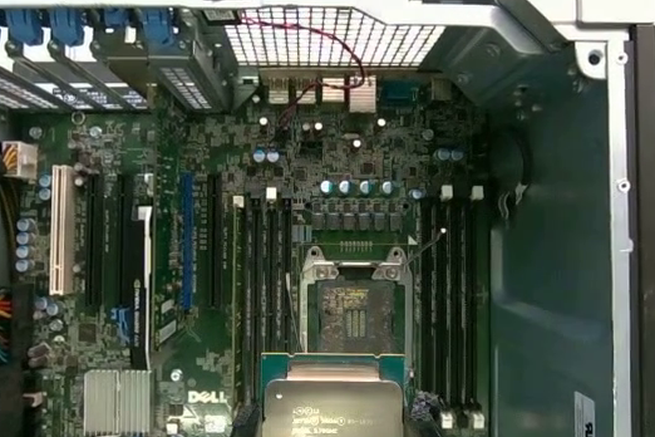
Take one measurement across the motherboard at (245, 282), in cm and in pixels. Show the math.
True size ≈ 30.5 cm
Edge pixels: (35, 304), (487, 258)
Apparent size = sqrt((487 - 35)^2 + (304 - 258)^2) = 454 px
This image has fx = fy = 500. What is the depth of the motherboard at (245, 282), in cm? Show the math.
Distance = focal length * true size / apparent size = 500 * 30.5 / 454 = 33.6 cm
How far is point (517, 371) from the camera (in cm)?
29.7
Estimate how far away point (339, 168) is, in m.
0.34
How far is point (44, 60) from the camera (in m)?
0.24
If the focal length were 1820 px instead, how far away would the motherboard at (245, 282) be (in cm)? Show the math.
Distance = focal length * true size / apparent size = 1820 * 30.5 / 454 = 122.3 cm
